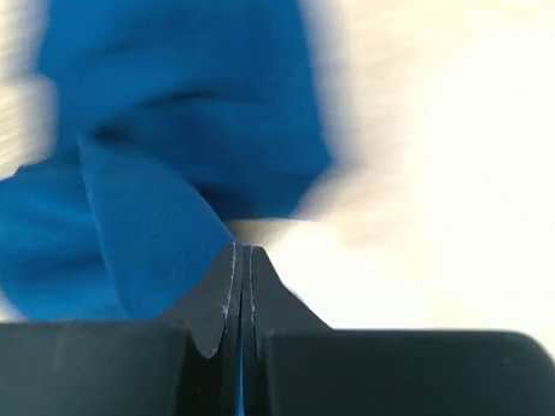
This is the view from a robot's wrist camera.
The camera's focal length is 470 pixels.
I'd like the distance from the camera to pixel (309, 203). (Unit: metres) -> Close to 0.334 m.
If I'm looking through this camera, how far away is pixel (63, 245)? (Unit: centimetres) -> Pixel (63, 245) sits about 32.1 cm away.
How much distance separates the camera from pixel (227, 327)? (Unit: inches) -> 3.3 in.
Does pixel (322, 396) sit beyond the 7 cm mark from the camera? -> no
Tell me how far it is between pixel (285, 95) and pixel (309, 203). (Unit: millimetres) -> Just about 76 mm.
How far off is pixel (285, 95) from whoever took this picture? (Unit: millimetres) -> Depth: 323 mm.
